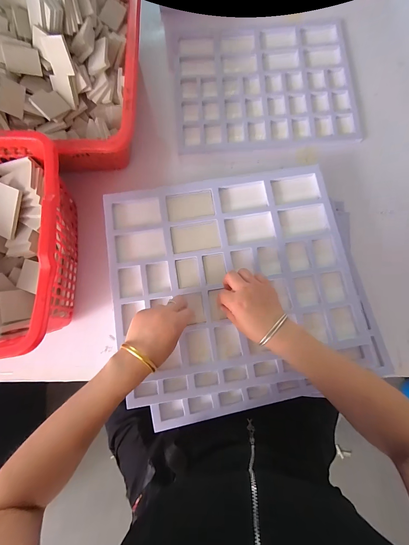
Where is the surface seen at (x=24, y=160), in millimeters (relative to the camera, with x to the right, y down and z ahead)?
(-310, -193, 428)

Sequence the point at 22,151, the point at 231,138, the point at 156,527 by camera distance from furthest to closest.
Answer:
the point at 231,138
the point at 22,151
the point at 156,527

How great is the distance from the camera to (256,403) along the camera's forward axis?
0.420 metres

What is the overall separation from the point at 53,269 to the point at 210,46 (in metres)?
0.661

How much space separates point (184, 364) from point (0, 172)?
1.601 feet

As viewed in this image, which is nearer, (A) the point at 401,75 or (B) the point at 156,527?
(B) the point at 156,527

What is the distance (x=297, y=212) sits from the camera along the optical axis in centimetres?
47.4

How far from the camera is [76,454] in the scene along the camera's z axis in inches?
12.03

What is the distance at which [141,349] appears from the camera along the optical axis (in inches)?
13.33

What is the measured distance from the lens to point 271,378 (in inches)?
16.67

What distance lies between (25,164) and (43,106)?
12.3 cm

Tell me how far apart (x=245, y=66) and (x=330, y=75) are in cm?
20.5

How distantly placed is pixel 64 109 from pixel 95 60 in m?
0.107

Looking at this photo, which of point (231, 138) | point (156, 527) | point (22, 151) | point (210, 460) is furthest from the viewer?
point (231, 138)

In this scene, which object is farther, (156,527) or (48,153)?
(48,153)

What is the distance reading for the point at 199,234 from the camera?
465 mm

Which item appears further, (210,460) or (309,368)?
(210,460)

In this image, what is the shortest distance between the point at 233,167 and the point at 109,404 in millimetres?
522

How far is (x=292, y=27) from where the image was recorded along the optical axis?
61.7 centimetres

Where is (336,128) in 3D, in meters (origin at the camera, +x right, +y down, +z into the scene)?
(0.309, -0.337, 0.580)

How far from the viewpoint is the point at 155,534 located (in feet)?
1.058

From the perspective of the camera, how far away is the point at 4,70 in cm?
43.1

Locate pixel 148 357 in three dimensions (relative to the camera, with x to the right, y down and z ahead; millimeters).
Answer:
(-77, 116, 341)
